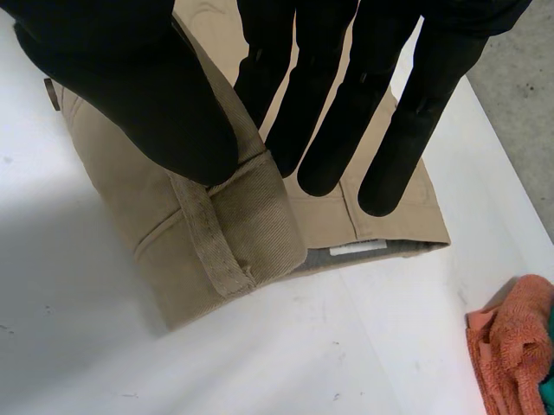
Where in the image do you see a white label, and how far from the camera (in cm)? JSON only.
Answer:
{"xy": [356, 248], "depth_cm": 29.1}

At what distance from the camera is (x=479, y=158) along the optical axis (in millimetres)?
532

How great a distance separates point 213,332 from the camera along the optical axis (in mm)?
195

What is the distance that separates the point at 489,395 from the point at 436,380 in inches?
2.79

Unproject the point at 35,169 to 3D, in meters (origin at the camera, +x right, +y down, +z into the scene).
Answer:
(-0.121, -0.018, 0.170)

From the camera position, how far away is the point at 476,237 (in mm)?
432

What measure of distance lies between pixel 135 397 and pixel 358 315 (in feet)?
0.557

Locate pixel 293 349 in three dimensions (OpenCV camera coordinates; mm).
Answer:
(13, 95, 222)

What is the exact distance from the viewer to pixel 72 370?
0.498 ft

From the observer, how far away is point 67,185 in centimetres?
17.7

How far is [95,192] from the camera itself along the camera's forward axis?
182 mm

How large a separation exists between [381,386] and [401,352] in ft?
0.124

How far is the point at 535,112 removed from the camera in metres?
0.586

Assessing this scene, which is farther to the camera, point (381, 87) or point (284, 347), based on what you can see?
point (284, 347)

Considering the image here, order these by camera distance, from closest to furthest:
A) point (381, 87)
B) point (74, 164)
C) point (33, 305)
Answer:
point (381, 87), point (33, 305), point (74, 164)

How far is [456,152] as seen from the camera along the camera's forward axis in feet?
1.597

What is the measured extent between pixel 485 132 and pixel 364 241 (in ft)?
1.490

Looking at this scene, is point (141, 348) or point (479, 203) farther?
point (479, 203)

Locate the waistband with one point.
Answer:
(260, 217)
